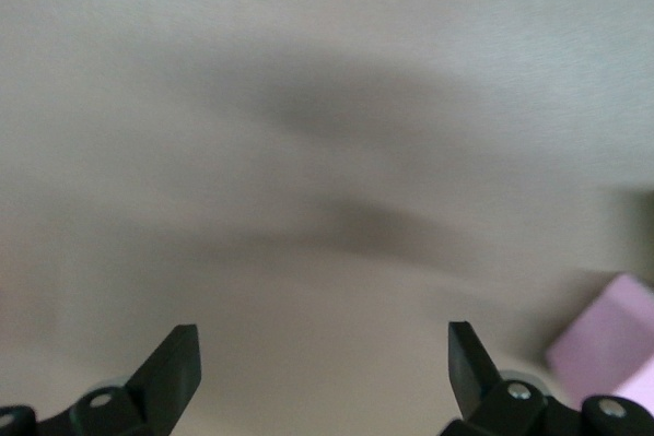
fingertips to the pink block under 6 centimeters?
no
